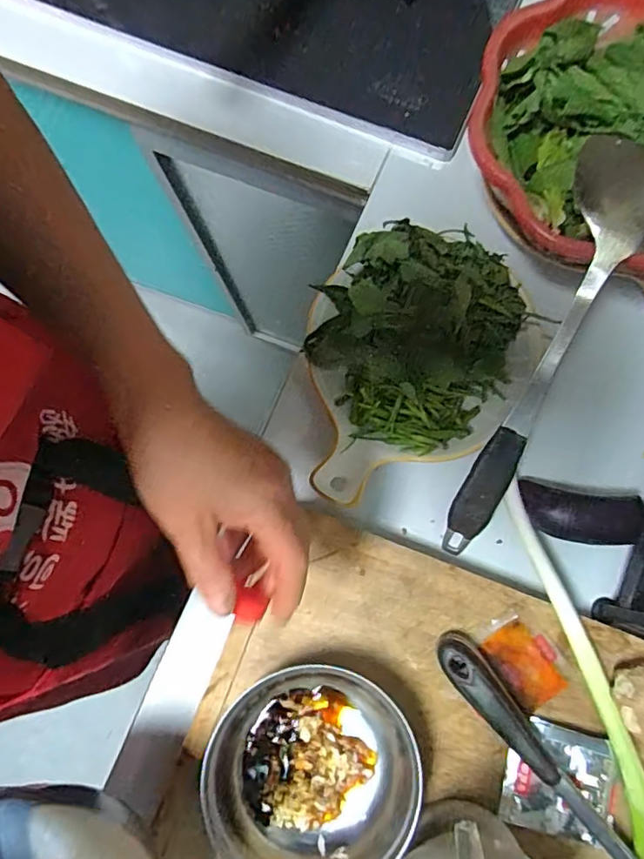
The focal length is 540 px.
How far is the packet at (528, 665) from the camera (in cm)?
39.7
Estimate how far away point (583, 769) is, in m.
0.371
